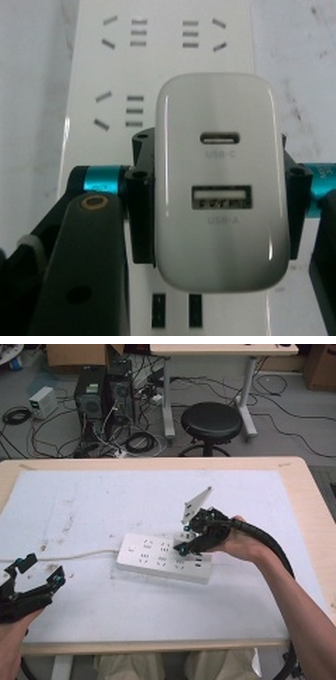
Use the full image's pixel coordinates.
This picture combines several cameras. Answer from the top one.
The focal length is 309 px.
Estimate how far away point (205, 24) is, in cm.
15.2
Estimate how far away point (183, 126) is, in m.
0.085
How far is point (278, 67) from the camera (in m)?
0.183
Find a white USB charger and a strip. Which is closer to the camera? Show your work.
White USB charger: pixel (221, 185), depth ≈ 8.1 cm
Strip: pixel (165, 43), depth ≈ 14.9 cm
Depths: 8.1 < 14.9
Answer: white USB charger
